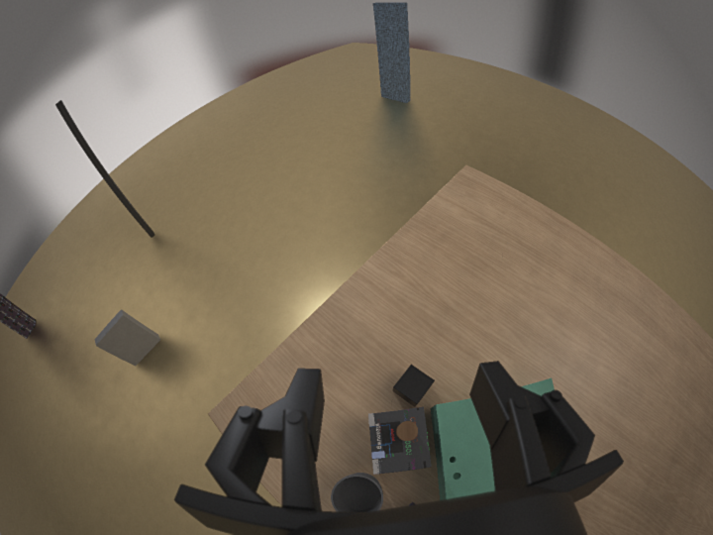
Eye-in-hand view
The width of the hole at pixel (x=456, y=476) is 0.3 in.
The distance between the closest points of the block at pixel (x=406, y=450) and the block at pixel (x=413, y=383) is 0.2 in.
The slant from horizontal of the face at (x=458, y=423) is 0 deg.
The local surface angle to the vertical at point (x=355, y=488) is 90 deg.
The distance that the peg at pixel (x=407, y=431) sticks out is 1.3 in.
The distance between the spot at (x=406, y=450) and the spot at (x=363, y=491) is 3.4 in.
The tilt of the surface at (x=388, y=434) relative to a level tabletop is 0 deg.
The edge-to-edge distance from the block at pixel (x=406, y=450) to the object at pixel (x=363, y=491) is 0.3 in.
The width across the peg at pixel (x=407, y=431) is 0.8 in.
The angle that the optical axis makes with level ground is 55 deg.
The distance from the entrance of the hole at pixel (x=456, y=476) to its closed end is 0.2 in.
